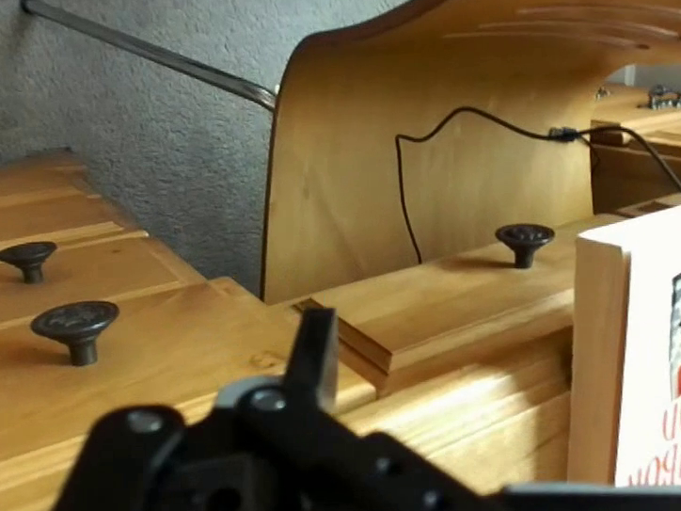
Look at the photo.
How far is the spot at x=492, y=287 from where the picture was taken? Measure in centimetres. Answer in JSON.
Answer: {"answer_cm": 33.8}
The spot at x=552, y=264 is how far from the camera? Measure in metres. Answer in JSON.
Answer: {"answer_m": 0.360}
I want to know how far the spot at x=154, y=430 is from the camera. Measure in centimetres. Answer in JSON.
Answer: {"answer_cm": 10.7}
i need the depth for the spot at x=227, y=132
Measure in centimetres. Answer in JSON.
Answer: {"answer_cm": 95.1}
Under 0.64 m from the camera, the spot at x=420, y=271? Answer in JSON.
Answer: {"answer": true}
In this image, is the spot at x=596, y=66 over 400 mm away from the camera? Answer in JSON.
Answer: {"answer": true}
